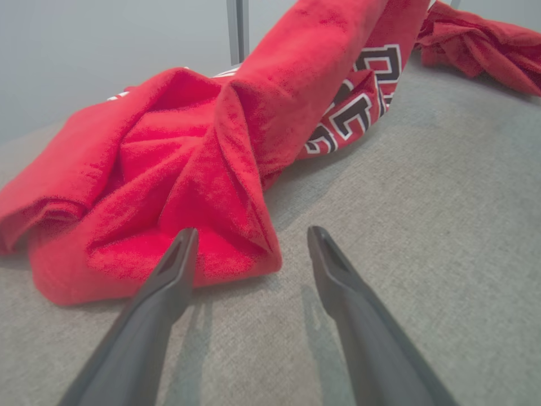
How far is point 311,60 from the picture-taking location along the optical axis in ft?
0.35

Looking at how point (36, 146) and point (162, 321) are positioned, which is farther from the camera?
point (36, 146)

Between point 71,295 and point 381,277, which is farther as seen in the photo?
point 381,277

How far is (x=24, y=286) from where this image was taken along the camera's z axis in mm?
126

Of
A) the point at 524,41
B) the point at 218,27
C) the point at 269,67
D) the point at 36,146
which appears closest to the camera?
the point at 269,67

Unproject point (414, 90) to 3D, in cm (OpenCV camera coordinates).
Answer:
(14.6, -11.4, 28.7)

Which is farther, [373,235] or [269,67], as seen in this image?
[373,235]

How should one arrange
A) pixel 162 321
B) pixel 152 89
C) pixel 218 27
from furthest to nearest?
1. pixel 218 27
2. pixel 152 89
3. pixel 162 321

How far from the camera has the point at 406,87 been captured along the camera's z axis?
0.29 metres

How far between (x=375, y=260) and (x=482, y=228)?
0.07 meters

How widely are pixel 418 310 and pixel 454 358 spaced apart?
21 mm

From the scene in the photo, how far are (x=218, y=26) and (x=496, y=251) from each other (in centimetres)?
65.5

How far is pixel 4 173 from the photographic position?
198mm

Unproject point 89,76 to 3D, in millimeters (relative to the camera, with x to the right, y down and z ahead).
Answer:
(-323, -226, 472)

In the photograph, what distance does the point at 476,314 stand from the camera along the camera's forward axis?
13.0 centimetres

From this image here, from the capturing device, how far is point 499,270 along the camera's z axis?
14.6 centimetres

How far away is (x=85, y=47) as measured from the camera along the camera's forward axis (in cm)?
44.5

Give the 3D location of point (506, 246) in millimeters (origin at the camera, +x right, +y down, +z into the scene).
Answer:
(129, 24, 156)

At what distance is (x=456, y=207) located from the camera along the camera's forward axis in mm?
172

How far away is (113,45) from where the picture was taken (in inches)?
18.68

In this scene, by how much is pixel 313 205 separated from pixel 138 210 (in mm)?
95

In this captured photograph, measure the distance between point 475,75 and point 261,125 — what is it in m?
0.32

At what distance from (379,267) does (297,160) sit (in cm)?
8.8
